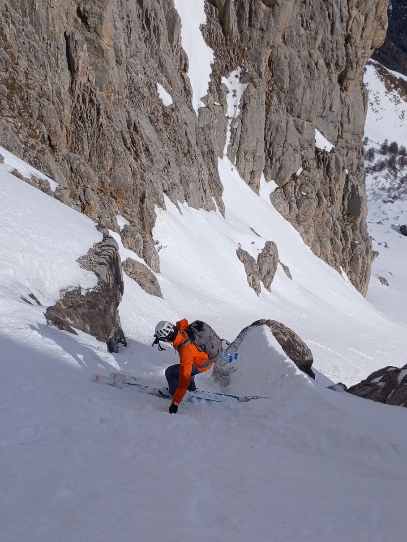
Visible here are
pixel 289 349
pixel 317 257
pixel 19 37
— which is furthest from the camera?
pixel 317 257

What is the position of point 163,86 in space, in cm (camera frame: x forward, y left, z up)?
(3328, 306, 1403)

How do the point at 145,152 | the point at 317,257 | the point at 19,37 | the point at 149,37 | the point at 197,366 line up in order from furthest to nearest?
the point at 317,257
the point at 149,37
the point at 145,152
the point at 19,37
the point at 197,366

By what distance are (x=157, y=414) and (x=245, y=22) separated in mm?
50097

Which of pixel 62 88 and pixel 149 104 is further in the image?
pixel 149 104

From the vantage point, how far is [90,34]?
73.9 ft

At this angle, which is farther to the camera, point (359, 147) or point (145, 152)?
point (359, 147)

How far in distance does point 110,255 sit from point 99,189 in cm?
1145

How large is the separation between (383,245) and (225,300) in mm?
64131

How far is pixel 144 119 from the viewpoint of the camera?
2886 centimetres

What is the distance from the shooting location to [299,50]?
50840mm

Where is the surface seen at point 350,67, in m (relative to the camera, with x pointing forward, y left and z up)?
(55.58, -18.41, 25.47)

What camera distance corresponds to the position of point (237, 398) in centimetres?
725

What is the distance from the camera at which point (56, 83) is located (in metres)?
19.9

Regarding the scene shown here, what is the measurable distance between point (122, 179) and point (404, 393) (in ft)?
59.7

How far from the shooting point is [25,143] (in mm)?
17530

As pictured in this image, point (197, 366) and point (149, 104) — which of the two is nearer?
point (197, 366)

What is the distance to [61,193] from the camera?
1688cm

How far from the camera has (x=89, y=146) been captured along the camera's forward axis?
860 inches

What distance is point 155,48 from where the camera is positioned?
34.8 meters

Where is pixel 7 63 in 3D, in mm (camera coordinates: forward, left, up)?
(17548, 7970, 8439)

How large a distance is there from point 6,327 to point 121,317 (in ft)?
26.1

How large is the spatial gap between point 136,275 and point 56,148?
699 centimetres
